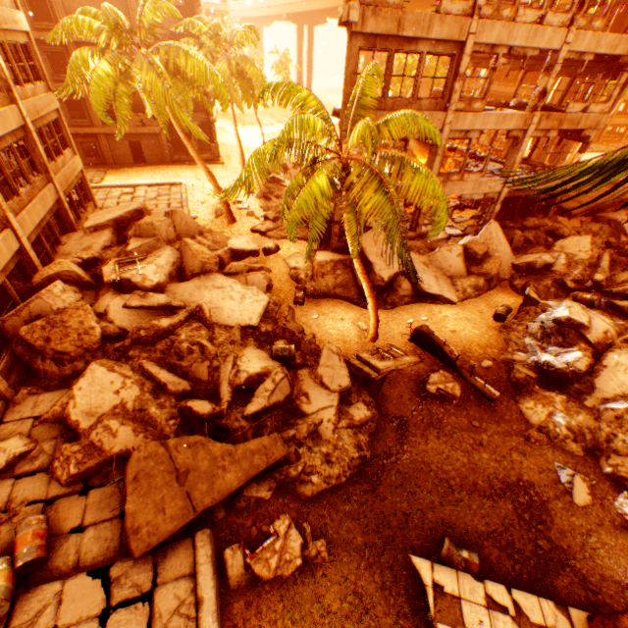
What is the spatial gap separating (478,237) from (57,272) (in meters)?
19.1

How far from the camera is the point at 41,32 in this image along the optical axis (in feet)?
77.5

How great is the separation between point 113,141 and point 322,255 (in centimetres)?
2631

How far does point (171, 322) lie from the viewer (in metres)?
11.0

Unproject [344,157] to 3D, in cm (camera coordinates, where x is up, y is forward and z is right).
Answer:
(451, 905, 89)

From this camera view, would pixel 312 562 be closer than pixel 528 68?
Yes

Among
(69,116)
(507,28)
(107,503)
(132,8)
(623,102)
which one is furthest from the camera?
(623,102)

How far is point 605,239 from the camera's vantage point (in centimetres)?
1628

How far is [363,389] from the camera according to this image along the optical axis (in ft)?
36.1

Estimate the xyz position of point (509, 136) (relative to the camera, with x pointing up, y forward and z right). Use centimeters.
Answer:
(877, 1554, 969)

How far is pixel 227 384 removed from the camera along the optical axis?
9312 mm

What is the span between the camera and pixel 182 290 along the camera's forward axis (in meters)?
12.8

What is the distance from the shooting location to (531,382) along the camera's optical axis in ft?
36.8

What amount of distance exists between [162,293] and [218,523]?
8.56 m

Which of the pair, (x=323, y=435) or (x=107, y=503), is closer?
(x=107, y=503)

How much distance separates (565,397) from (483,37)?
45.7 ft

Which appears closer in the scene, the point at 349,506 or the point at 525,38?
the point at 349,506

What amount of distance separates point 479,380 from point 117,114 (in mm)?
20795

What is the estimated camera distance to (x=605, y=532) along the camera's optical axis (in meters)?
7.99

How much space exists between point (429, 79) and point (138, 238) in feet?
158

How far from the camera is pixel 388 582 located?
703cm

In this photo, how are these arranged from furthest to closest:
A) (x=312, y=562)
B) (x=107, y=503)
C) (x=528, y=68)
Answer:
1. (x=528, y=68)
2. (x=107, y=503)
3. (x=312, y=562)

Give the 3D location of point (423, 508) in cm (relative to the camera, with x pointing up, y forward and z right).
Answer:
(-531, 855, 298)
